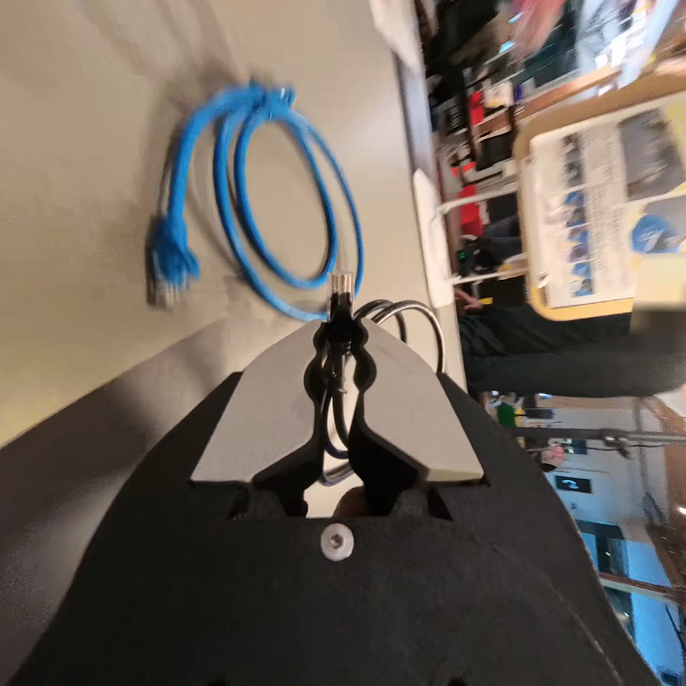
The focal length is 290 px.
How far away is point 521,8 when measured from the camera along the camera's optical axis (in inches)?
90.52

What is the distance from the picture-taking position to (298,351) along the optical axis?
0.105m

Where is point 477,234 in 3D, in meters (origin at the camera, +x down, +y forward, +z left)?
(-0.742, 1.969, -0.918)

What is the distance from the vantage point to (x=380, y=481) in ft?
0.235

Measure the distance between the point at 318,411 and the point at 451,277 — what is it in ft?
1.783

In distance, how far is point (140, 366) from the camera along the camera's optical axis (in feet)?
0.382

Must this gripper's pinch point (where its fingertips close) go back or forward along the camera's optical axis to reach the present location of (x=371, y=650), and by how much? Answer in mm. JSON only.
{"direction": "back", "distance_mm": 105}

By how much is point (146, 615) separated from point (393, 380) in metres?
0.072

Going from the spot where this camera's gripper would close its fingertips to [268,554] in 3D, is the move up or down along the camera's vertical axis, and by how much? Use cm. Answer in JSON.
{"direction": "down", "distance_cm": 4.4}

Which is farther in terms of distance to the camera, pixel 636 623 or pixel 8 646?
pixel 636 623

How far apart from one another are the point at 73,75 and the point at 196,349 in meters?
0.111

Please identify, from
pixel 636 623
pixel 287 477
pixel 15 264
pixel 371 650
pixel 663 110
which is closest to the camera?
pixel 371 650

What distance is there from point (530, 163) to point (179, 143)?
0.549m

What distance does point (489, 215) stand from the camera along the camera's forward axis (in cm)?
257.5

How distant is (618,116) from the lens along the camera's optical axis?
436mm

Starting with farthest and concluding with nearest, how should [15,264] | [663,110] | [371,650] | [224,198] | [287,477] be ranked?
[663,110] → [224,198] → [15,264] → [287,477] → [371,650]

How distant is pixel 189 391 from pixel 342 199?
0.218 meters

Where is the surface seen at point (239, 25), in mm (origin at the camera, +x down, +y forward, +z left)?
(-198, 180, 64)

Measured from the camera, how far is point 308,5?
249mm

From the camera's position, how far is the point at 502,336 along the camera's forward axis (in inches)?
47.63

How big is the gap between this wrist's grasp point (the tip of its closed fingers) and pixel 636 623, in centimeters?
797.2

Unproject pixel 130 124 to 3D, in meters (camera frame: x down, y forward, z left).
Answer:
(-0.093, 0.122, 0.090)

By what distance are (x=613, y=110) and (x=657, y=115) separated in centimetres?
5.6

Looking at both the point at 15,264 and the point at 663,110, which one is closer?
the point at 15,264

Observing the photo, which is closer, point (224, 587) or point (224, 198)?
point (224, 587)

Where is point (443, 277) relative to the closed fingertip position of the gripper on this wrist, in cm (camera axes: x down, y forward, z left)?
(-11.9, 41.4, -19.7)

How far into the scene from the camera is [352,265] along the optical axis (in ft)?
0.885
